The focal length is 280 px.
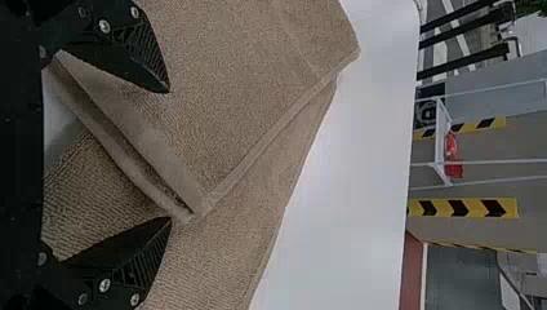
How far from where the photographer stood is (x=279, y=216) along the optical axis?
0.268 metres

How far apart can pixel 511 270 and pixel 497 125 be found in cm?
547.5

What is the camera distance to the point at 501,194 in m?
1.762

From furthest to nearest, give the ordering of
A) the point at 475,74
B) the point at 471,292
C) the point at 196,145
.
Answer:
the point at 471,292, the point at 475,74, the point at 196,145

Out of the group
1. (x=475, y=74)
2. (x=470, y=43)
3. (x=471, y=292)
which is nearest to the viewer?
(x=475, y=74)

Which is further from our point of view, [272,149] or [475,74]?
[475,74]

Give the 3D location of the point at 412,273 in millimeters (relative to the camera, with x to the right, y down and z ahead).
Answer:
(1205, 1069, 2492)

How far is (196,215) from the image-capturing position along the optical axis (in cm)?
20.4

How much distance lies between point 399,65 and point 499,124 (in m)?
1.956

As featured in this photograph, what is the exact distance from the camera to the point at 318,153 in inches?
13.25

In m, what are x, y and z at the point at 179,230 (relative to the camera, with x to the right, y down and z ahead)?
(-0.071, 0.055, 0.202)

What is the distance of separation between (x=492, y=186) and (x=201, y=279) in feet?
7.064

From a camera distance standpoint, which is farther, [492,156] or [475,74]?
[475,74]

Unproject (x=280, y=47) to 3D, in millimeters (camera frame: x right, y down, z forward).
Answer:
(3, -115, 302)

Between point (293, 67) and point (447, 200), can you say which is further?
point (447, 200)

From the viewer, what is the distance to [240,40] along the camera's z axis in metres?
0.266

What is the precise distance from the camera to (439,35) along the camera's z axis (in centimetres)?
212.1

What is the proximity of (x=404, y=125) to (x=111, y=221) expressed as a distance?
520 millimetres

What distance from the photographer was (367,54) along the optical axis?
0.473 m

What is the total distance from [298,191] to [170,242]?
14.6 cm

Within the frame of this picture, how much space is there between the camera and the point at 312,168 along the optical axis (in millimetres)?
326

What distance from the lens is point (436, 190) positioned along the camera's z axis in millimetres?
2021

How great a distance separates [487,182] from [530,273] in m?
6.579
